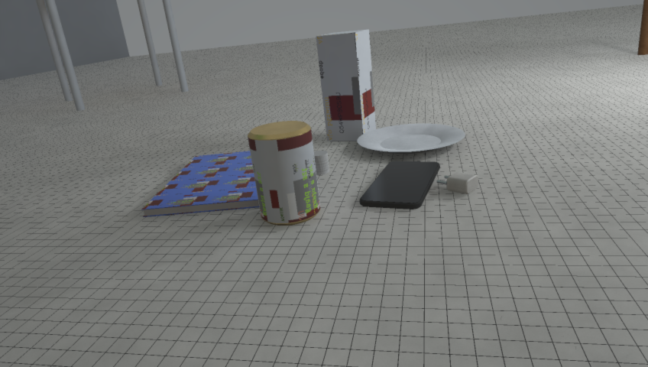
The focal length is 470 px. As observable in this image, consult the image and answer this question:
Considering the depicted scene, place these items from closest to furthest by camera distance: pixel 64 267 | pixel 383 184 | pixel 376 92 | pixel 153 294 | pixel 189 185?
pixel 153 294 < pixel 64 267 < pixel 383 184 < pixel 189 185 < pixel 376 92

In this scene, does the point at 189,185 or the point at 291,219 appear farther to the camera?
the point at 189,185

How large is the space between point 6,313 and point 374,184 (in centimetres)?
42.5

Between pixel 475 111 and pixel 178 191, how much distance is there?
645mm

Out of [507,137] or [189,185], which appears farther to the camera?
[507,137]

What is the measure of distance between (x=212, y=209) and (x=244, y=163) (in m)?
0.169

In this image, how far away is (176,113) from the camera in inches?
54.31

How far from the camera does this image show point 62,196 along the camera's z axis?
75.0 cm

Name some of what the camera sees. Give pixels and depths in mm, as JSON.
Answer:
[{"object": "book", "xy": [208, 186], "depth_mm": 679}, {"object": "box", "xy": [346, 84], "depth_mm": 838}, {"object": "plug", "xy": [461, 182], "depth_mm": 577}, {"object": "plate", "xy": [411, 138], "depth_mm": 838}]

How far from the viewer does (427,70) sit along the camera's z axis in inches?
65.68

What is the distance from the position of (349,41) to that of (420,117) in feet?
0.889

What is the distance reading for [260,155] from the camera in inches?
20.64

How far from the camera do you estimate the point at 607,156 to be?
0.655 m

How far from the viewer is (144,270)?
19.08 inches

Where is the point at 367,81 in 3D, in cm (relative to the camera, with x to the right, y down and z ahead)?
(8.0, -18.8, 86.4)

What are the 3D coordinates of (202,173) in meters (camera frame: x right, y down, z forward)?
(-0.192, -0.015, 0.742)

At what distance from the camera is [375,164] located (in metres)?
0.730

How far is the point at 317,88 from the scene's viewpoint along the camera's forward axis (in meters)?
1.553
